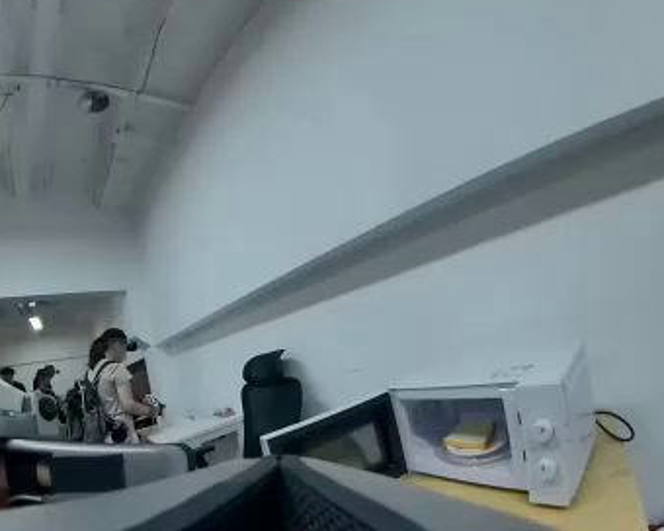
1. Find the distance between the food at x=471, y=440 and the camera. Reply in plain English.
Along the camera's viewing axis, the food at x=471, y=440 is 65.5 cm out.
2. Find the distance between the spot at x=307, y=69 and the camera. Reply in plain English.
Along the camera's viewing axis, the spot at x=307, y=69 is 132.5 cm out.
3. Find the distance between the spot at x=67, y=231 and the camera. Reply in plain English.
Along the camera's viewing axis, the spot at x=67, y=231 is 243.0 cm out.
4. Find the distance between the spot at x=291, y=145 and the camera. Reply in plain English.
Along the camera's viewing axis, the spot at x=291, y=145 is 138.4 cm out.
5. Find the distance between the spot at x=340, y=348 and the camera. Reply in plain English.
Along the camera's viewing axis, the spot at x=340, y=348 is 135.7 cm out.
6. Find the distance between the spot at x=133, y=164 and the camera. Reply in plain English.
Along the camera's viewing axis, the spot at x=133, y=164 is 246.0 cm out.
